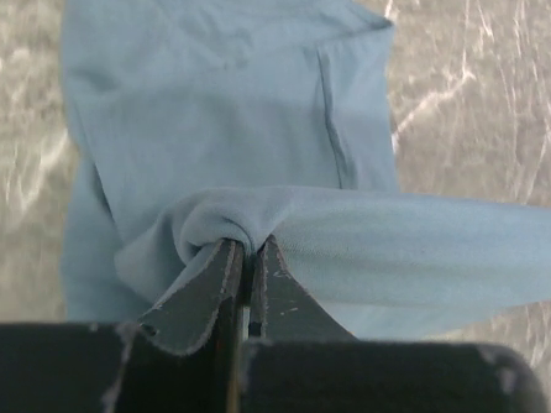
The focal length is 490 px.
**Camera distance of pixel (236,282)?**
Pixel (236,282) sits about 10.3 centimetres away.

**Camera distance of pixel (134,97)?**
Pixel (134,97) sits about 29.9 centimetres away.

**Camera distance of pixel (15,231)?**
Pixel (15,231) sits about 26.2 centimetres away.

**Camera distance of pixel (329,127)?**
Pixel (329,127) sits about 38.6 centimetres away.

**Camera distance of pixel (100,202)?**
Pixel (100,202) sits about 28.4 centimetres away.

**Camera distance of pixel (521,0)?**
Pixel (521,0) sits about 56.0 centimetres away.

